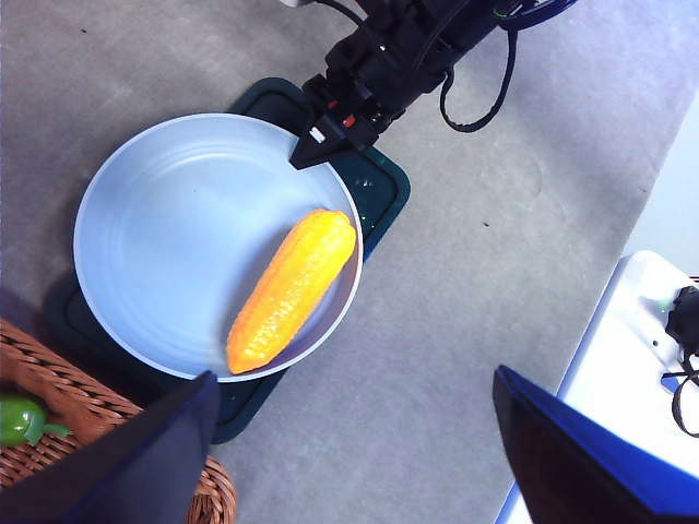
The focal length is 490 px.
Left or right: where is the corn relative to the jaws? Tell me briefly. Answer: Left for the corn.
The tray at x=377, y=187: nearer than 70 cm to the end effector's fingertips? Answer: Yes.
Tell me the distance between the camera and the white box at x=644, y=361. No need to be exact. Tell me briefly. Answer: Depth: 45 cm.
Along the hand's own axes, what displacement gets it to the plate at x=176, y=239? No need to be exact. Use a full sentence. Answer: You'd move 14 cm to the left, 5 cm down and 26 cm forward.
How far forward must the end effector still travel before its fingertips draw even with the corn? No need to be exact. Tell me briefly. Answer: 21 cm from the fingertips.
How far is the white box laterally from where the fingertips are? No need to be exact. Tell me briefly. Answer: About 26 cm to the right, I think.
